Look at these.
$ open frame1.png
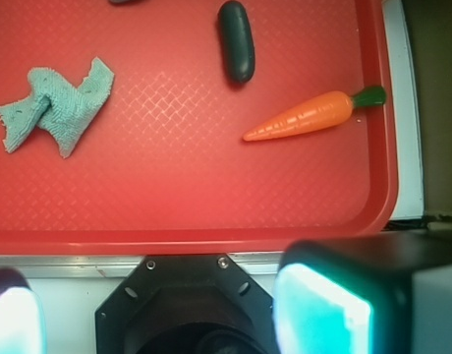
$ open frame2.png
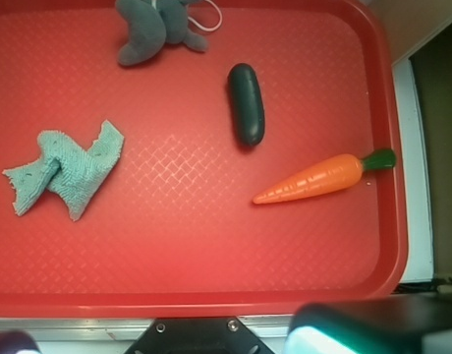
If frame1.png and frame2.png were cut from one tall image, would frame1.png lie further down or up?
down
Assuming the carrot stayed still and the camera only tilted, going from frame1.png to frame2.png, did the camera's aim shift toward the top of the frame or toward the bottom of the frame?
toward the top of the frame
